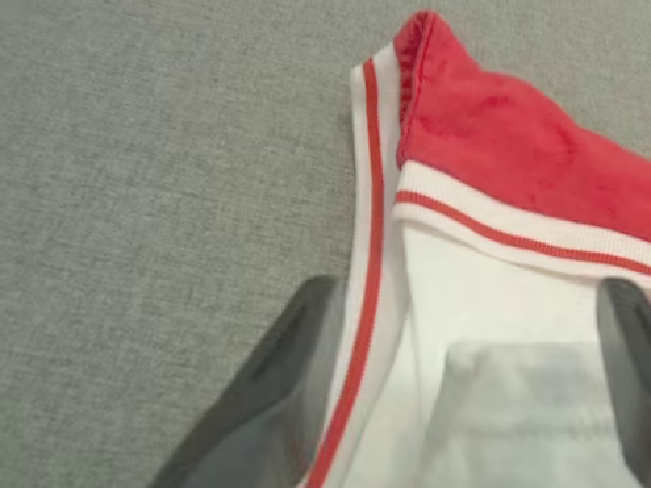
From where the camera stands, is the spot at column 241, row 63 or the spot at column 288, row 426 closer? It looks like the spot at column 288, row 426 is nearer.
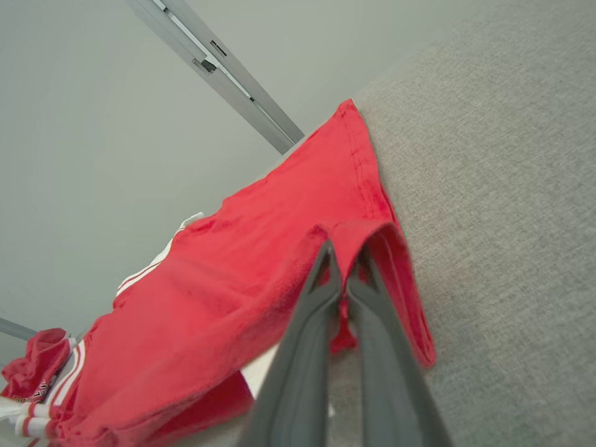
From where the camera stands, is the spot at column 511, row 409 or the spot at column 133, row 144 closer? It looks like the spot at column 511, row 409 is nearer.
